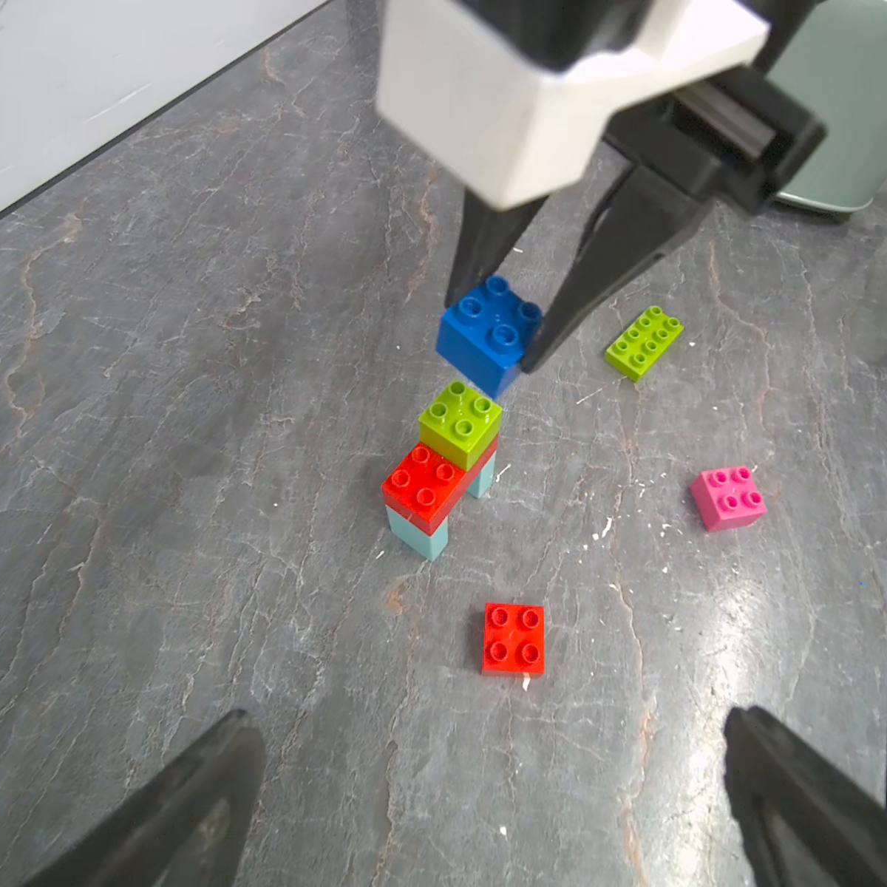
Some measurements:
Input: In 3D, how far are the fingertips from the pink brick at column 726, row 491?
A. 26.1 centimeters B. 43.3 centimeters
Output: A. 26.1 centimeters
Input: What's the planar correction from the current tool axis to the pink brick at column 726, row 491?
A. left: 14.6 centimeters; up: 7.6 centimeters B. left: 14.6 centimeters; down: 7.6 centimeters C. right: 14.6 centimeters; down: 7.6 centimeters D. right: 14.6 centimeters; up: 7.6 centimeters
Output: C. right: 14.6 centimeters; down: 7.6 centimeters
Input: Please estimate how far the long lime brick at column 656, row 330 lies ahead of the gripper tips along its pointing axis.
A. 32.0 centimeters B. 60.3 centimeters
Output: A. 32.0 centimeters
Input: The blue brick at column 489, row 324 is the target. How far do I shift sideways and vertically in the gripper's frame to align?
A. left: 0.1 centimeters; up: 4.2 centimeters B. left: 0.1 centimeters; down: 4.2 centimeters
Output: A. left: 0.1 centimeters; up: 4.2 centimeters
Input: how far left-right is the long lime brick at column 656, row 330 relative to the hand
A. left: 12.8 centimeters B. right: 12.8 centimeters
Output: B. right: 12.8 centimeters
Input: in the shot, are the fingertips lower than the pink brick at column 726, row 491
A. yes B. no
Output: A. yes
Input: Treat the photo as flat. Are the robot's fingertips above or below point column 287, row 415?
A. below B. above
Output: A. below
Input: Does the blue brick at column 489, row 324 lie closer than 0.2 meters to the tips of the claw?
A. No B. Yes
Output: B. Yes
